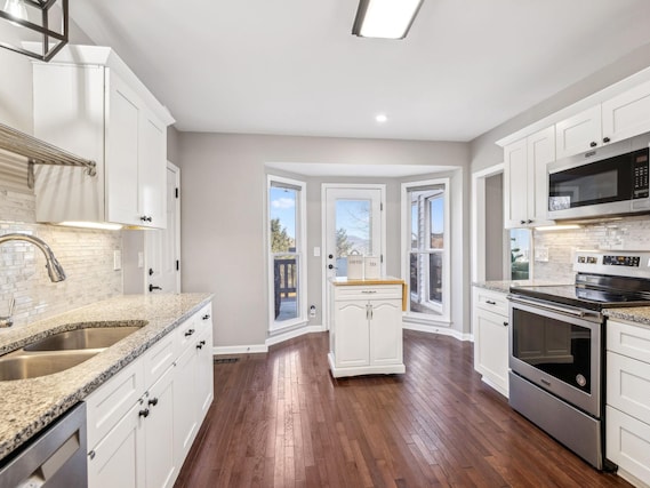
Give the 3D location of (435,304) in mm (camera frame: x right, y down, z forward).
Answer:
(1566, 853, 4872)

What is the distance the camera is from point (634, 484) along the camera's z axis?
1739 mm

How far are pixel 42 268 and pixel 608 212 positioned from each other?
127 inches

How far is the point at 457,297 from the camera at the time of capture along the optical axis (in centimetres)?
453

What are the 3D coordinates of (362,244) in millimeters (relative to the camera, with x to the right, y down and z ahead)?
(548, 0, 5014)

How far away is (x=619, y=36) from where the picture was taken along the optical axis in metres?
2.14

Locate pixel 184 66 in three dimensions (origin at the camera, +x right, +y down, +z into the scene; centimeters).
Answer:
(-102, -129, 259)

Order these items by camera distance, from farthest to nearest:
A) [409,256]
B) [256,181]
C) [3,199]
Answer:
[409,256] > [256,181] > [3,199]

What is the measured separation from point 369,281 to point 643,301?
1896mm

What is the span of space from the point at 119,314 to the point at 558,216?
296 centimetres

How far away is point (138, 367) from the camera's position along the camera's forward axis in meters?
1.38

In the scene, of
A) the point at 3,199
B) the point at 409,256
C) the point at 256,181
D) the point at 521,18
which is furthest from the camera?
the point at 409,256

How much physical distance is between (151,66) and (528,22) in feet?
8.27

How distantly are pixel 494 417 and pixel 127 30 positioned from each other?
3.51m

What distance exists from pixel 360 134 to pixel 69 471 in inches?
151

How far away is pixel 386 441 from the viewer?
7.23 feet

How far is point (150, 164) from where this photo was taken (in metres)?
2.30

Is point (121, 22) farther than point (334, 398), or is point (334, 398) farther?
point (334, 398)

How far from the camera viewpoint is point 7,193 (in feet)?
5.30

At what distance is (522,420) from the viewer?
2.43 m

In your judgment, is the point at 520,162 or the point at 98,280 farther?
the point at 520,162

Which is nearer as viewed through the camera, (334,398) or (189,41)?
(189,41)

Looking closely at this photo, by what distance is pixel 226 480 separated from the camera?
1.90m
